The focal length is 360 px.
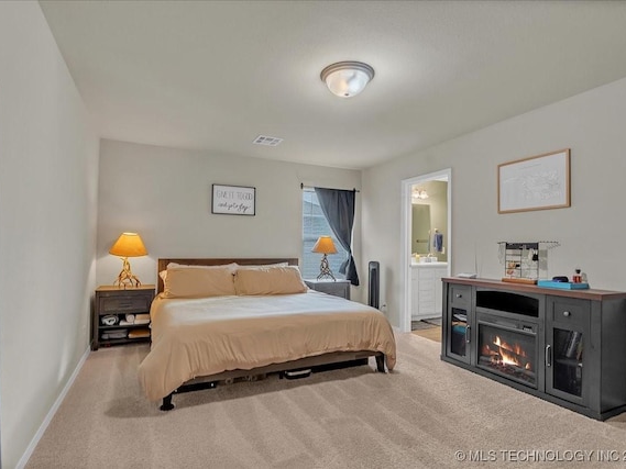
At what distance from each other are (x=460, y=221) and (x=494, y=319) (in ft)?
4.12

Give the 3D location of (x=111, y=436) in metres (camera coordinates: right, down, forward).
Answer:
(-1.25, 1.26, 2.21)

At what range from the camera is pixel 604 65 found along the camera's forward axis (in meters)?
2.62

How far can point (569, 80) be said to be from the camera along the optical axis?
112 inches

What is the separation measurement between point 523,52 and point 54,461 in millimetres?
3771

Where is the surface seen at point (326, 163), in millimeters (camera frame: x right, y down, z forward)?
(203, -1114, 5621)

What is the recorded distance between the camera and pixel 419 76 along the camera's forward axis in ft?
9.01

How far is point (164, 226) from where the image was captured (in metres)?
4.70

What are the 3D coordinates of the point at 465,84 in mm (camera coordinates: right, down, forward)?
(1210, -1194, 2883)

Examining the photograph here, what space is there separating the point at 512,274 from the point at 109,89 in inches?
159

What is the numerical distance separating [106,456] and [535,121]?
14.0ft

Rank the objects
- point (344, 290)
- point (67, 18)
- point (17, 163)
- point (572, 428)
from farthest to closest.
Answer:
point (344, 290)
point (572, 428)
point (67, 18)
point (17, 163)

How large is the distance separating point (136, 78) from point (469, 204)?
3.53 m

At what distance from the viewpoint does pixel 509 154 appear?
12.1 ft

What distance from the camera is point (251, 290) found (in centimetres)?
417

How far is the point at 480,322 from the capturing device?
3526 mm

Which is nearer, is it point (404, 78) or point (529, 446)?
point (529, 446)

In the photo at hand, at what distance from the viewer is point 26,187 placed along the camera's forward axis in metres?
1.85

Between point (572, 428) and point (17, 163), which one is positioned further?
point (572, 428)

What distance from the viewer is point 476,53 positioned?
7.97 ft

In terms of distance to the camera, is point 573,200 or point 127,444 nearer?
point 127,444

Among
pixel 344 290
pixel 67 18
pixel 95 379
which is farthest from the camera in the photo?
pixel 344 290

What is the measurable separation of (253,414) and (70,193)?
227 centimetres
